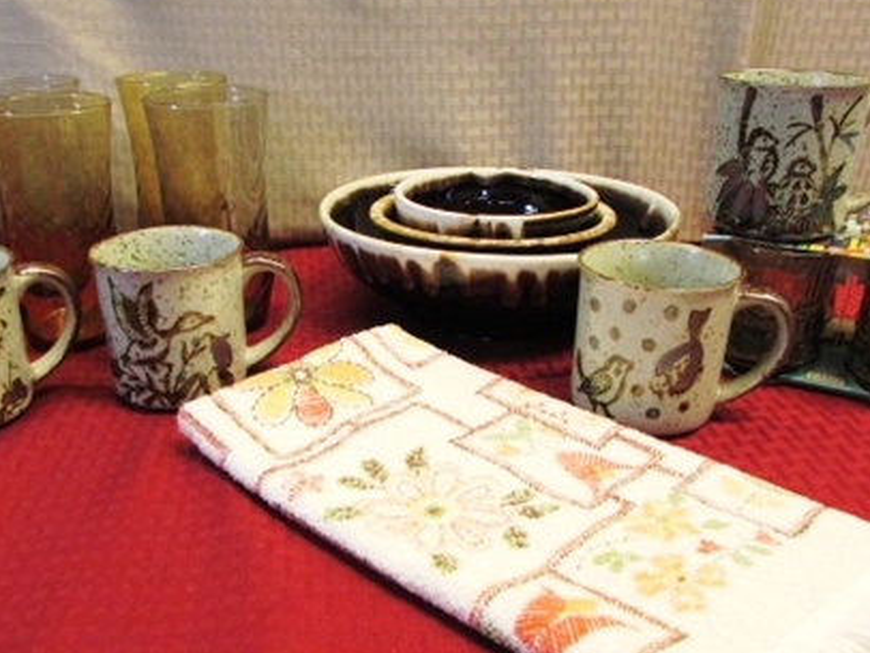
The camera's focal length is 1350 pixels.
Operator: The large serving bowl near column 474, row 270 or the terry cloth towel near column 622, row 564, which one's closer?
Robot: terry cloth towel
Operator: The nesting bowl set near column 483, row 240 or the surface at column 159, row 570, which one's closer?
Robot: surface at column 159, row 570
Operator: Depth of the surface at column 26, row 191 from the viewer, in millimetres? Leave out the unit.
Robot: 862
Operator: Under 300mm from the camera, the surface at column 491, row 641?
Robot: Nope.
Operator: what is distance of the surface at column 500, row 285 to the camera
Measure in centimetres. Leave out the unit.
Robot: 83.1
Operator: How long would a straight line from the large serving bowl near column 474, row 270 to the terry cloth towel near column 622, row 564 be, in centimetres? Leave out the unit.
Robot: 24.6
